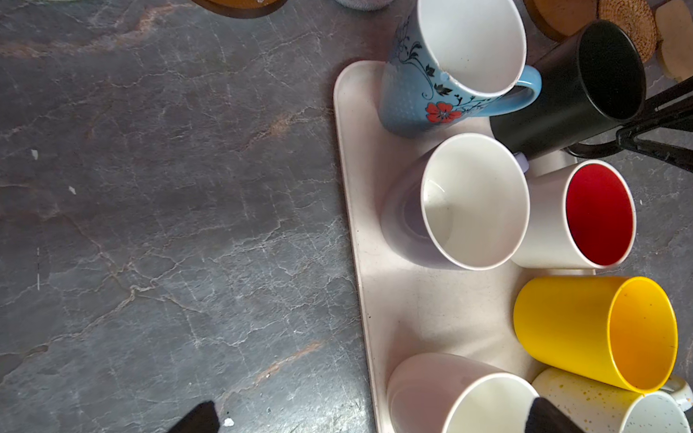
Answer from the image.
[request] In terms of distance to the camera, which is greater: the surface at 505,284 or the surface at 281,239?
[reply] The surface at 505,284.
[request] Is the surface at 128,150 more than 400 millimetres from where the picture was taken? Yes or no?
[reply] No.
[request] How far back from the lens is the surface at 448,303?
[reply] Roughly 281 millimetres from the viewpoint.
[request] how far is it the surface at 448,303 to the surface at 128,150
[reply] About 277 millimetres.
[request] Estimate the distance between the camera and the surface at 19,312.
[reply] I'd estimate 208 millimetres.
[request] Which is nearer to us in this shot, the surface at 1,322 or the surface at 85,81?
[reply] Should be the surface at 1,322.
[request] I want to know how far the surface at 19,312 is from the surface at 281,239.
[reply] The distance is about 162 millimetres.
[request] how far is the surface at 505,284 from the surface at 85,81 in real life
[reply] Looks like 375 millimetres.
